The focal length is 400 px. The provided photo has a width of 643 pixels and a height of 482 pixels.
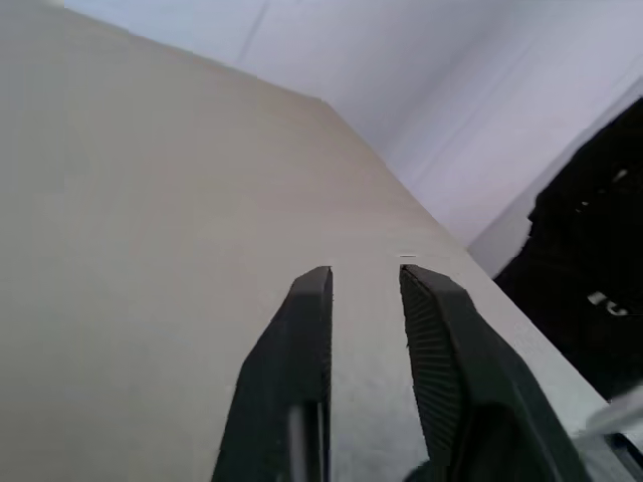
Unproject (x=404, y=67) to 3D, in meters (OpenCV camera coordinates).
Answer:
(0.186, -0.398, 0.895)

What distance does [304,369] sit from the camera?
64 mm

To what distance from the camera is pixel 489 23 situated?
87.5 centimetres

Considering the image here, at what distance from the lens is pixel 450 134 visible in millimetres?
1025

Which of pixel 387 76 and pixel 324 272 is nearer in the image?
pixel 324 272

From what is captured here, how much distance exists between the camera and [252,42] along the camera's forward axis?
68.9 cm

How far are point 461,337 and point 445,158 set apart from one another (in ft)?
3.53

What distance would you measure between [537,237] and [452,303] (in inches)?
37.00

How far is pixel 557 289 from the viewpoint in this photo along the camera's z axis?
848mm

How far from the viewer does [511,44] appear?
91.1cm

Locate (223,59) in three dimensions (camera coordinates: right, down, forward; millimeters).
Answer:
(-170, -318, 682)

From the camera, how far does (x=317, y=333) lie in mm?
69

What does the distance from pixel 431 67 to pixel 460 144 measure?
0.747 ft

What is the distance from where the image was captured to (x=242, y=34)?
2.189ft

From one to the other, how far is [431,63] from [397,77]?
0.279ft

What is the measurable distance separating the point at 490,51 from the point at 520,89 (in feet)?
0.45

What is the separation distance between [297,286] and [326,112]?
2.927 ft

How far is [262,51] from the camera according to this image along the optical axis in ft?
2.34

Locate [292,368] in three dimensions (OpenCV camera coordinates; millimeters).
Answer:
(-5, 20, 65)
